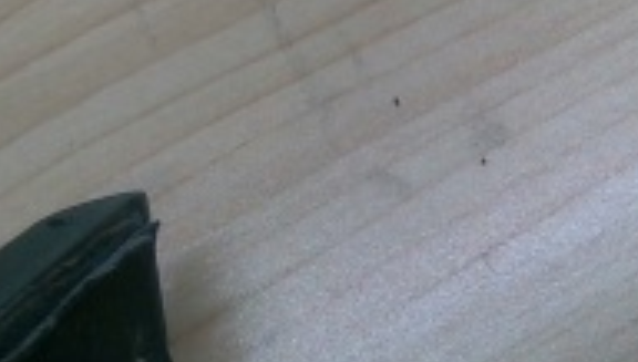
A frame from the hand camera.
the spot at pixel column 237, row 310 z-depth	4.1 inches.
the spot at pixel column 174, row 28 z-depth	4.8 inches.
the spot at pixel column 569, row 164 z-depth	4.0 inches.
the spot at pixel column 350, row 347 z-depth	3.9 inches.
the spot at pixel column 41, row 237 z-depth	3.1 inches.
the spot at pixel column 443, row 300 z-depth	3.9 inches.
